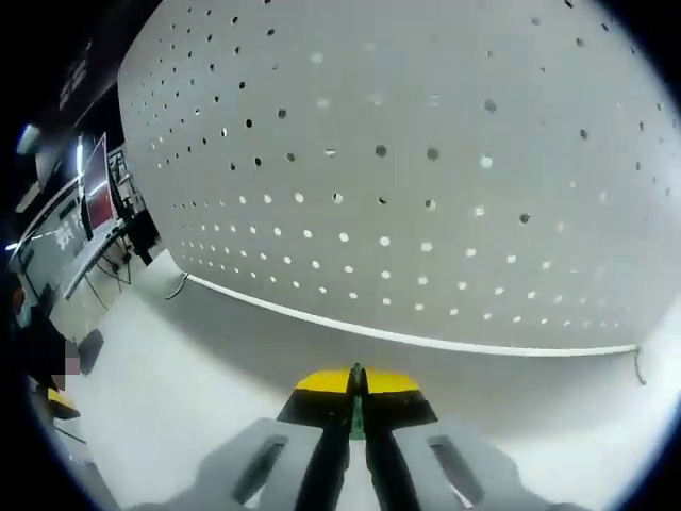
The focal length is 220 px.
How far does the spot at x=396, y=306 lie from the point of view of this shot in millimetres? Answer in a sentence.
I'd estimate 162 millimetres.
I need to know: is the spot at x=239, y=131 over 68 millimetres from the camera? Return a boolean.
true
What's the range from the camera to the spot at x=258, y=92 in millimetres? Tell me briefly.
About 90 millimetres from the camera.
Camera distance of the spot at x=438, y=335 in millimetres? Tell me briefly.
168 millimetres from the camera.
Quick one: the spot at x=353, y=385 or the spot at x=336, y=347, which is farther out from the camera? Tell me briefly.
The spot at x=336, y=347.
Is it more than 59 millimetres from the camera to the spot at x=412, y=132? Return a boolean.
true
